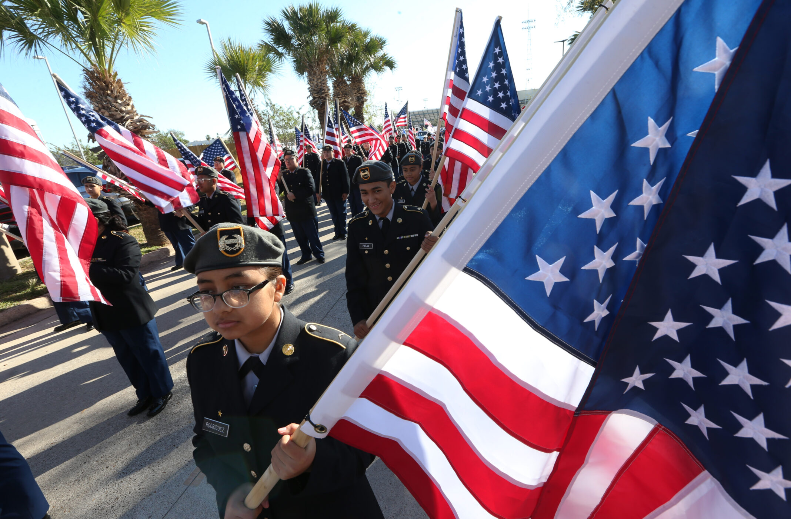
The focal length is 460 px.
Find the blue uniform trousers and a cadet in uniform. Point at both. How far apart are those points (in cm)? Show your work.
Blue uniform trousers: at (142, 358), depth ~ 300.5 cm
Cadet in uniform: at (127, 312), depth ~ 290.8 cm
Offset in the image plane ~ 31.0 cm
Depth offset = 300.5 - 290.8 = 9.7 cm
Distance = sqrt(offset in the image plane**2 + depth offset**2) = sqrt(31.0**2 + 9.7**2) = 32.5 cm
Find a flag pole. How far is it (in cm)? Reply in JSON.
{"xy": [442, 107], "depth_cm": 351.0}
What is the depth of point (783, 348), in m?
1.09
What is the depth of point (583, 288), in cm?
120.7
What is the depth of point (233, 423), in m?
1.53
